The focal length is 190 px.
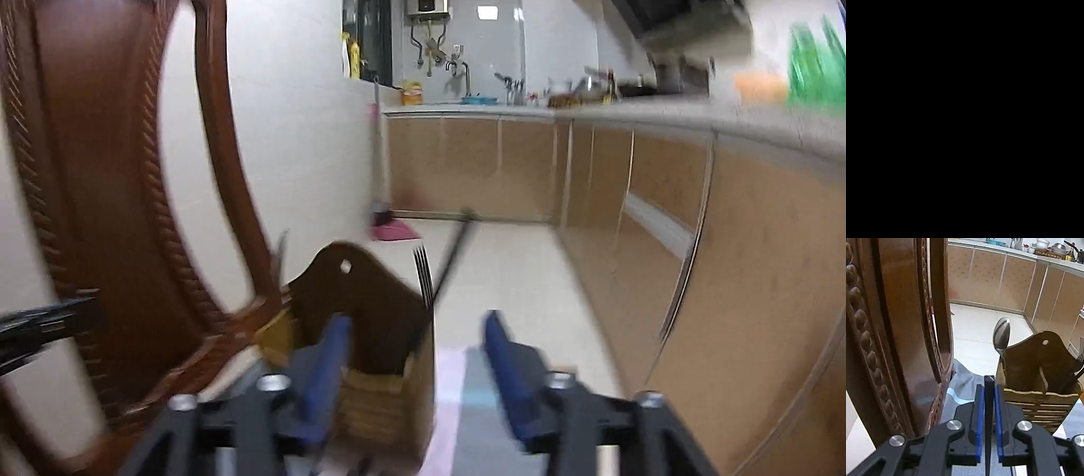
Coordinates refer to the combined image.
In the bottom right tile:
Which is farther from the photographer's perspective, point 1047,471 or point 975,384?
point 975,384

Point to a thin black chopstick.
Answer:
(988,441)

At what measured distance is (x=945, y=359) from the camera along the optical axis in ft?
1.214

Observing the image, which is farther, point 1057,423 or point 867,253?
point 1057,423

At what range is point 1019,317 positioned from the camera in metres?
2.163

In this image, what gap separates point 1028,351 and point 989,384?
201 mm

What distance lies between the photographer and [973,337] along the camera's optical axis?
1.558 metres

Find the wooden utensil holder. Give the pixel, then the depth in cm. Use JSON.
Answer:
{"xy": [1036, 392], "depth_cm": 26.7}

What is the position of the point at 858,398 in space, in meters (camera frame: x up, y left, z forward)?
(-0.031, 0.079, 0.118)

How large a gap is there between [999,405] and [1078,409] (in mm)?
396

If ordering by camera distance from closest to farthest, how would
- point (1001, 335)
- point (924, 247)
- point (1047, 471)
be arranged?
point (1047, 471) → point (924, 247) → point (1001, 335)

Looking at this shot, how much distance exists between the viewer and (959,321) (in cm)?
181.8

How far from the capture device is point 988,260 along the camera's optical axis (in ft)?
6.263

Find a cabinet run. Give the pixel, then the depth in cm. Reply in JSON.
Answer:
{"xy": [1048, 287], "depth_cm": 149.7}

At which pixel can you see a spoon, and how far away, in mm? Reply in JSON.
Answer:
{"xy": [1001, 335], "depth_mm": 292}

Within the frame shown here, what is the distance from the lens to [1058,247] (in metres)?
1.621

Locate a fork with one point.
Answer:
[1082, 356]

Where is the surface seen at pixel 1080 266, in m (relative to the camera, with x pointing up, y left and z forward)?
(0.596, -0.755, 0.938)

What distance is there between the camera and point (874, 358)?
0.381 feet

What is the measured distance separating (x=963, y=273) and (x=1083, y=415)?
203.5cm

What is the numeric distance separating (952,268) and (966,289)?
1.015 feet

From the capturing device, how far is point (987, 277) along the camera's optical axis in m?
2.029
